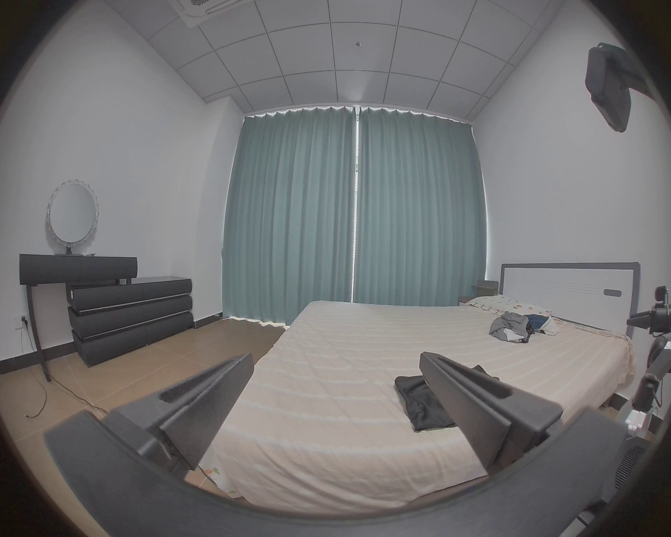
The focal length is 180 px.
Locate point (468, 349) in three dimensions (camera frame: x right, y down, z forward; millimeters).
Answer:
(602, 361, 658)

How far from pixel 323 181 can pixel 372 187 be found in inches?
22.23

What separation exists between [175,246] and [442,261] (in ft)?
10.003

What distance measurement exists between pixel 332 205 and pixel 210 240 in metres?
1.478

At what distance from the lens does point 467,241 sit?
187.8 cm

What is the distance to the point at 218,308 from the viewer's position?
2.022 metres

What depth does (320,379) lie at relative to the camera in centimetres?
48.3

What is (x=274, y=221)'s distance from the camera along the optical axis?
203.7 cm

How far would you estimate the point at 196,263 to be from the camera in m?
1.672

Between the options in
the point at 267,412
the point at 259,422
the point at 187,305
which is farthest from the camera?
the point at 187,305

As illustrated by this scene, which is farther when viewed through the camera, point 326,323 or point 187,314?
point 187,314

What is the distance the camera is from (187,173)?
5.308ft

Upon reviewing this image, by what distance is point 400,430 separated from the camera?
0.949ft

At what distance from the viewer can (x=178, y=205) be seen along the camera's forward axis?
5.331 ft

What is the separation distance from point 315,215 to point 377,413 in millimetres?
1925

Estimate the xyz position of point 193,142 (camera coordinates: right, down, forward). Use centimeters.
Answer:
(-176.2, -157.4, 161.6)

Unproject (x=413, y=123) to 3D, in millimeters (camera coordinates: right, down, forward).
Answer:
(1056, -1923, 1881)

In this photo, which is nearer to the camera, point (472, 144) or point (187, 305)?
point (187, 305)

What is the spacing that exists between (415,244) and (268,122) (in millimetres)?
2542

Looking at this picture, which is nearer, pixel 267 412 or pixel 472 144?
pixel 267 412

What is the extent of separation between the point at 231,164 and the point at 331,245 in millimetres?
1757

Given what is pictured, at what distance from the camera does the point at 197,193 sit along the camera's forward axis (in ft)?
5.302

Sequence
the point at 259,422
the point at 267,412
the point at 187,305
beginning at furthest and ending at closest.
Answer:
the point at 187,305 > the point at 267,412 > the point at 259,422
